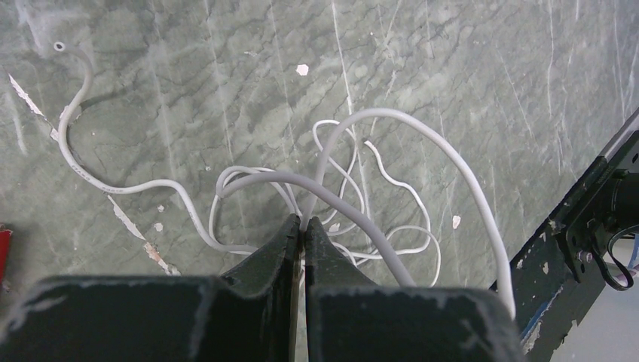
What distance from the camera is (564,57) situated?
11.99 inches

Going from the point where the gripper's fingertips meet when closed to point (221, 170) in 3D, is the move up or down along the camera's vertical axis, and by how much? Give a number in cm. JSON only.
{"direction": "up", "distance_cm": 2.4}

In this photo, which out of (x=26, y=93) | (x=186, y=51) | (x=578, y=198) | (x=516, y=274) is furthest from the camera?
(x=578, y=198)

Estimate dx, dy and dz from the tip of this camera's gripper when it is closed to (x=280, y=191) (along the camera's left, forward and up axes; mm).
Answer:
(15, 31, 13)

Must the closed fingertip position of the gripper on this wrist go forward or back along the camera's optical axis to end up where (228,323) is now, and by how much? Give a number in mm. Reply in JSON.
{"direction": "back", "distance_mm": 110}

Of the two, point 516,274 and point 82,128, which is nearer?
point 82,128

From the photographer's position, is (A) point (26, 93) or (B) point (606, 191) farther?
(B) point (606, 191)

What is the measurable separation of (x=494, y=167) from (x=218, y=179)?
219 millimetres

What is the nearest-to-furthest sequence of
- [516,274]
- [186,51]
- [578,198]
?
[186,51] < [516,274] < [578,198]

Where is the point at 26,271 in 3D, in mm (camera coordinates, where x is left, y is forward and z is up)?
(120, 132, -37)

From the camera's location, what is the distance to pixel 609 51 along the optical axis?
0.342 m

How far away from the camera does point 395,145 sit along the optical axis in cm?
21.7

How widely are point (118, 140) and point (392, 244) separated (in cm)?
17.0

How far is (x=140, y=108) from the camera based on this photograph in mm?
148

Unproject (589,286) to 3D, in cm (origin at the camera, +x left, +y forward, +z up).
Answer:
(-28.6, 34.0, -11.0)

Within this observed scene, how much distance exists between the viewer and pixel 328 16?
0.621 ft

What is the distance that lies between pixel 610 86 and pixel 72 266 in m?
0.491

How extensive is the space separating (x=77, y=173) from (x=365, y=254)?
15.9 centimetres

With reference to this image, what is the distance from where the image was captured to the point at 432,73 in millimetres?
228

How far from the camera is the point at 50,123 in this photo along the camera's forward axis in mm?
134

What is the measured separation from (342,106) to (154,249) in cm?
12.8

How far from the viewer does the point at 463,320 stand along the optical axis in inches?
1.23

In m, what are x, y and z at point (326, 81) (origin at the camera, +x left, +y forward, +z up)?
(-0.005, 0.191, 0.059)

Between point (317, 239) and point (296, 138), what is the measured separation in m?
0.087

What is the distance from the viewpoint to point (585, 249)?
31.9 centimetres

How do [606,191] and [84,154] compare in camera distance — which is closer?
[84,154]

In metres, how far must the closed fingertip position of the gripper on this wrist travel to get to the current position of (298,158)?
0.048
